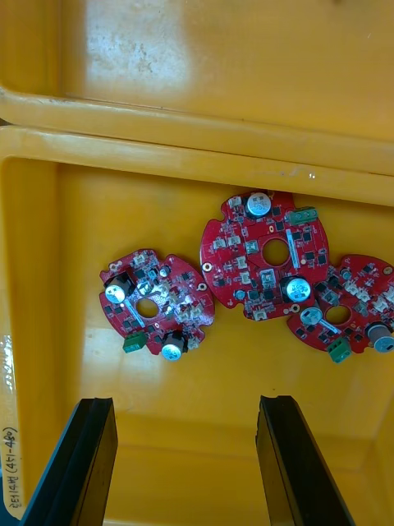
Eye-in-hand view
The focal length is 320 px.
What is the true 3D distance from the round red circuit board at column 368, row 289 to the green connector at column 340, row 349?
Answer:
around 5.5 centimeters
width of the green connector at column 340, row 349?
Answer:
around 1.9 centimeters
